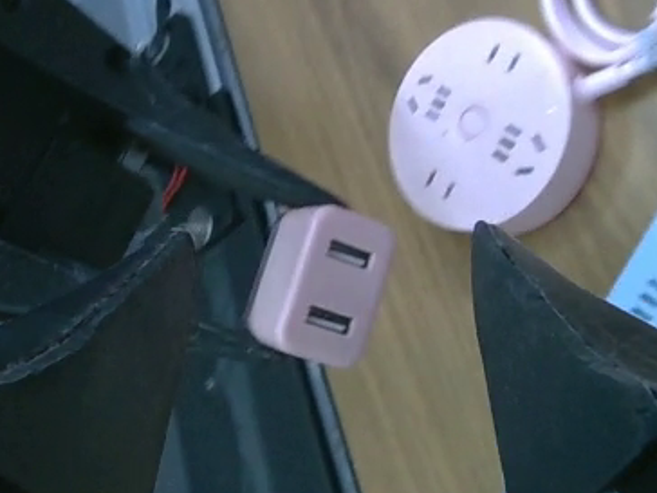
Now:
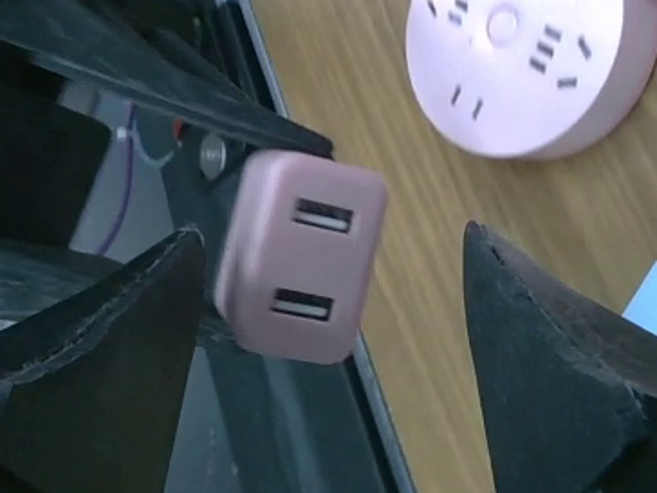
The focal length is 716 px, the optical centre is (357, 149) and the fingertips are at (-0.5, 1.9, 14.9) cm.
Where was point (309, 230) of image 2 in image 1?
[338, 264]
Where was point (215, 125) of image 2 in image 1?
[263, 184]
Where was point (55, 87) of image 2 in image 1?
[118, 150]
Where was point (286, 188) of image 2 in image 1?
[323, 231]
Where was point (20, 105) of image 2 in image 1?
[93, 161]
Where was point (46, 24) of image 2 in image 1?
[144, 96]
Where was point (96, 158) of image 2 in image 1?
[141, 209]
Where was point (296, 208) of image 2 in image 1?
[330, 247]
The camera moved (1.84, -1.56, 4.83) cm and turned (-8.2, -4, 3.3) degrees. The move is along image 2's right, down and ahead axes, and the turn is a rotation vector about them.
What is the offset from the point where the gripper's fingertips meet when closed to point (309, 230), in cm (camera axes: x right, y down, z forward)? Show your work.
Same point in image 1: (338, 264)
Lens distortion: small
With the camera's turn undone = (338, 264) rotated by (8.2, 4, -3.3) degrees = (392, 160)
Disparity in x = 392 - 309 = 83 px
Pixels from centre = 392 - 357 = 35 px
Depth = (focal length × move right - pixels from centre × move ahead) / disparity = (716 × 1.84 - 35 × 4.83) / 83 = (1317.44 - 169.05) / 83 = 1148.39 / 83 = 13.8 cm
Right of the camera = (x - centre x) × depth / focal length = (309 - 357) × 13.8 / 716 = -0.9 cm
Down from the camera = (y - centre y) × depth / focal length = (230 - 149) × 13.8 / 716 = 1.6 cm
From the fingertips = (right, down, depth) - fingertips = (-0.9, 1.6, 13.8) - (-0.5, 1.9, 14.9) = (-0.4, -0.3, -1.1) cm
Would the fingertips close on that exact spot? maybe
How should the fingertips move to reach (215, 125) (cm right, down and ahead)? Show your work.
Same point in image 1: (263, 184)
Lens distortion: small
With the camera's turn undone = (263, 184) rotated by (8.2, 4, -3.3) degrees = (313, 85)
Disparity in x = 313 - 215 = 98 px
Pixels from centre = 313 - 357 = -44 px
Depth = (focal length × move right - pixels from centre × move ahead) / disparity = (716 × 1.84 - (-44) × 4.83) / 98 = (1317.44 - (-212.52)) / 98 = 1529.96 / 98 = 15.6 cm
Right of the camera = (x - centre x) × depth / focal length = (215 - 357) × 15.6 / 716 = -3.1 cm
Down from the camera = (y - centre y) × depth / focal length = (125 - 149) × 15.6 / 716 = -0.5 cm
From the fingertips = (right, down, depth) - fingertips = (-3.1, -0.5, 15.6) - (-0.5, 1.9, 14.9) = (-2.6, -2.4, 0.7) cm
Would the fingertips close on that exact spot? no
